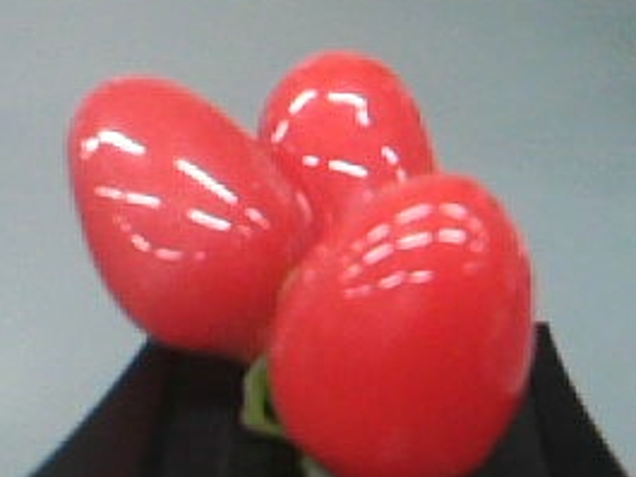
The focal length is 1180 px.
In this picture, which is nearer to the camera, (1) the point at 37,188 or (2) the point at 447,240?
(2) the point at 447,240

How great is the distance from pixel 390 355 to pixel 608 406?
1.31 m

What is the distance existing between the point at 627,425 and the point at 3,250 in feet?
2.96

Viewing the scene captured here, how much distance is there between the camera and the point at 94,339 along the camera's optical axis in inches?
61.17

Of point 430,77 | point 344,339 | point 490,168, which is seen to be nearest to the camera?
point 344,339

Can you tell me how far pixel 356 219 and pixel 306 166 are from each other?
27 millimetres

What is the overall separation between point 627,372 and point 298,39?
90.5 centimetres

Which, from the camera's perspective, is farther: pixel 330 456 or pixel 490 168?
pixel 490 168

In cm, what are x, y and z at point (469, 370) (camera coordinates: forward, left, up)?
(9.5, -1.2, -1.0)

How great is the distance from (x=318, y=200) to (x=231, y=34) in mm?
1988

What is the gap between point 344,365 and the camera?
9.4 centimetres

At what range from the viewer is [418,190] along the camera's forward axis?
0.10 metres

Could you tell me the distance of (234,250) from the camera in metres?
0.11

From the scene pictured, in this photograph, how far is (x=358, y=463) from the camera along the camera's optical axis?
98 mm

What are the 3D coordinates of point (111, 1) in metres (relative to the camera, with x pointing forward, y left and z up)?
(2.222, 0.395, 0.452)

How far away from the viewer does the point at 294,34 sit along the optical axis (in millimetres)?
2036

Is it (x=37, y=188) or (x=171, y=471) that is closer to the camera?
(x=171, y=471)

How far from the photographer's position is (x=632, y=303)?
146.1cm

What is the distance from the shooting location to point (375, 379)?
0.09 meters

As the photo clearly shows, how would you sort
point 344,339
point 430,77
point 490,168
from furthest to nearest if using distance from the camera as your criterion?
point 430,77
point 490,168
point 344,339

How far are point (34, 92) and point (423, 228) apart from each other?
2.01 m

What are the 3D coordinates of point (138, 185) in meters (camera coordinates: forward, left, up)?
(0.109, 0.017, 0.005)

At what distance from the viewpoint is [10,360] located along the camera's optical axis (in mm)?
1551
